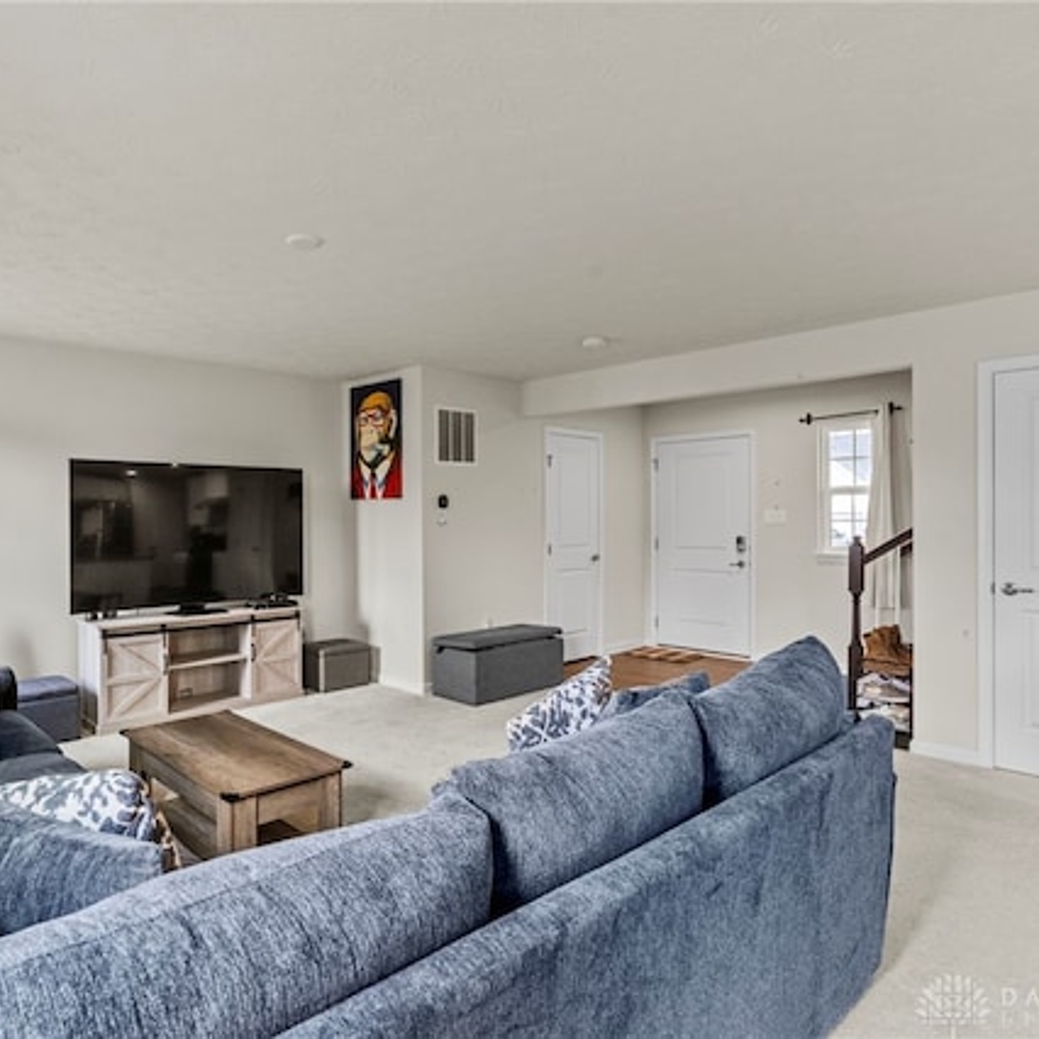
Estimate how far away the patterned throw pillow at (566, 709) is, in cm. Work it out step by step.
Edge pixels: (508, 749), (611, 680)
True span ~ 35.9 cm
Span in pixels = sqrt((611 - 508)**2 + (749 - 680)**2) = 124 px
Focal length ~ 770 px
Distance = focal length * true span / span in pixels = 770 * 35.9 / 124 = 222.9 cm
